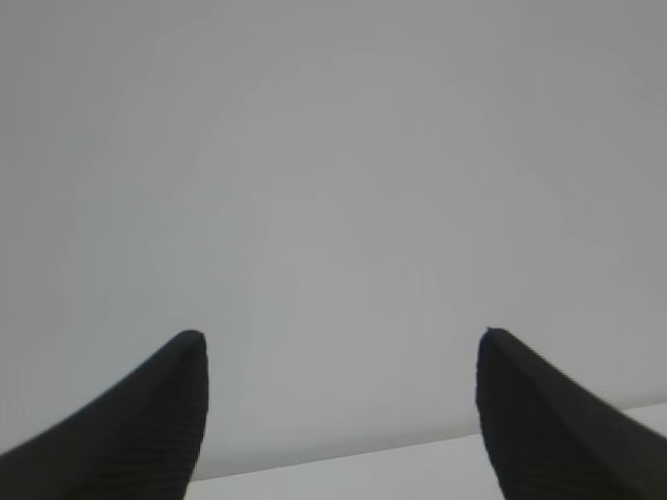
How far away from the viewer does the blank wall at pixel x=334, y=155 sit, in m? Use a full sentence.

Measured from the camera, the blank wall at pixel x=334, y=155 is 0.501m away.

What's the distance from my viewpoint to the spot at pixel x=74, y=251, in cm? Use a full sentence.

The spot at pixel x=74, y=251 appears at a camera distance of 47.1cm.

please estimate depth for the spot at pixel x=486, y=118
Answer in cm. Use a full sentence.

The camera is separated from the spot at pixel x=486, y=118 by 52.6cm.

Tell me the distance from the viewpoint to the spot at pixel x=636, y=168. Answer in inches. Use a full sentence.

Along the camera's viewing axis, the spot at pixel x=636, y=168 is 22.9in out.

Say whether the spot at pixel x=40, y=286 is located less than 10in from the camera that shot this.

nope

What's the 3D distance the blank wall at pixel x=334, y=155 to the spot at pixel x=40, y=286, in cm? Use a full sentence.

The 3D distance between the blank wall at pixel x=334, y=155 and the spot at pixel x=40, y=286 comes to 29.8cm.

